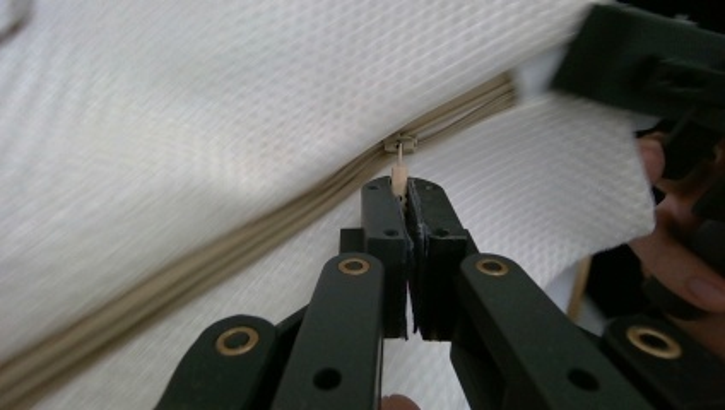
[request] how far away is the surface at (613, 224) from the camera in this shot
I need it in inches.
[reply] The depth is 5.3 inches.
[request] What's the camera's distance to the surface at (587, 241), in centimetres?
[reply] Looks like 14.0 centimetres.
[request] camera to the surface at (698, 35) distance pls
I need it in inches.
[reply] Depth: 3.7 inches.
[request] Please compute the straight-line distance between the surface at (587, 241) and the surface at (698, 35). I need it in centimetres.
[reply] About 7.3 centimetres, straight-line.
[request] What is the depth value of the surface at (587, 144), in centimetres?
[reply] 12.7 centimetres from the camera.
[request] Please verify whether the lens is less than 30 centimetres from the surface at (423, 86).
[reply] yes
